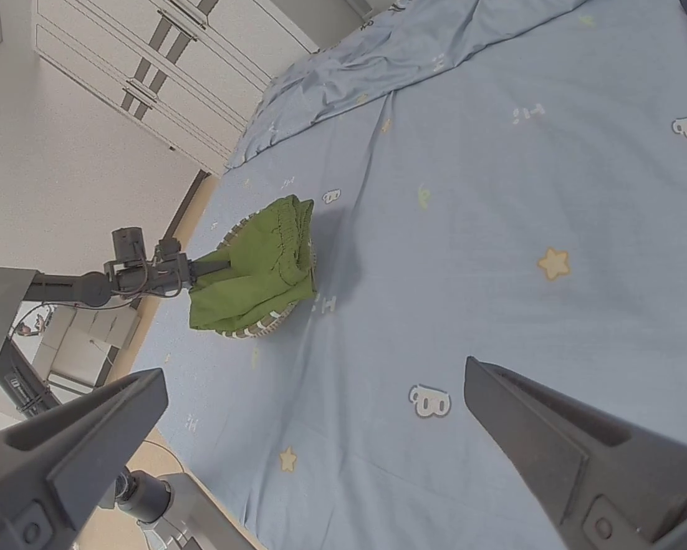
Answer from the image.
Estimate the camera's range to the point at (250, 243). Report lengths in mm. Approximately 576 millimetres.
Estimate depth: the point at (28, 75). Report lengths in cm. Approximately 204.6 centimetres.
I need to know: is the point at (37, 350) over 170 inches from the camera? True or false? False.
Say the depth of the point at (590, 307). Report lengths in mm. Approximately 282 millimetres.
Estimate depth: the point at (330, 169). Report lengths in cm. Approximately 71.2 centimetres.
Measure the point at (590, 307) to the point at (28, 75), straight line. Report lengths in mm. Approximately 4539 millimetres.
